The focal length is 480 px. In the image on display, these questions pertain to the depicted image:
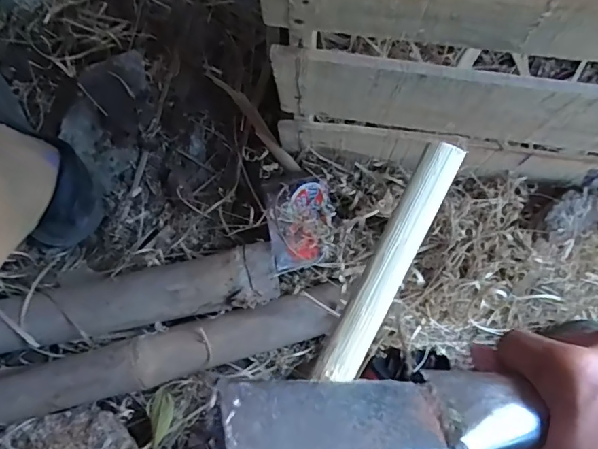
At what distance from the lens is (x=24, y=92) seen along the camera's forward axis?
1.707 feet

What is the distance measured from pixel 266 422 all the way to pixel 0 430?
14.87 inches

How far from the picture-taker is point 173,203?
50.8cm

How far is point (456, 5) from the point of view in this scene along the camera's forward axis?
22.2 centimetres

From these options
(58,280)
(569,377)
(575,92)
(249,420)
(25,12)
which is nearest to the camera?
(249,420)

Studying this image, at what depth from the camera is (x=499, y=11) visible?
222 mm

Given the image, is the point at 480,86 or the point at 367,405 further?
the point at 480,86

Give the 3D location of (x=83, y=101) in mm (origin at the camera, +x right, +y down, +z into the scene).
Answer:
(-233, -134, 516)

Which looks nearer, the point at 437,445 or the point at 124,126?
the point at 437,445

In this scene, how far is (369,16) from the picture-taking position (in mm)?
237

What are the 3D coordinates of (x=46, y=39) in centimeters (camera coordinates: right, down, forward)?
(-28.1, -20.6, 52.9)

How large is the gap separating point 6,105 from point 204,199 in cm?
21.5

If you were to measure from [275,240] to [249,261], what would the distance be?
0.123 feet

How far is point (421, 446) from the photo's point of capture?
0.187 metres

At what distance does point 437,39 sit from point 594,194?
0.295m

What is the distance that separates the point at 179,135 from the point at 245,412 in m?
0.399

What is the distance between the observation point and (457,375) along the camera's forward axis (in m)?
0.221

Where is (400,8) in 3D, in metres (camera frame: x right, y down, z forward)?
(0.049, -0.103, 0.227)

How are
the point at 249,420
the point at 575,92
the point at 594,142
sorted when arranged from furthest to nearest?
the point at 594,142 → the point at 575,92 → the point at 249,420

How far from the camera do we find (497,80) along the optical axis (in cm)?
28.6

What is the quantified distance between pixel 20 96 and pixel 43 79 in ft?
0.101

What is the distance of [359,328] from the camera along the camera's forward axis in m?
0.207

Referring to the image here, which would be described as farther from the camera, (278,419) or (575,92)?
(575,92)
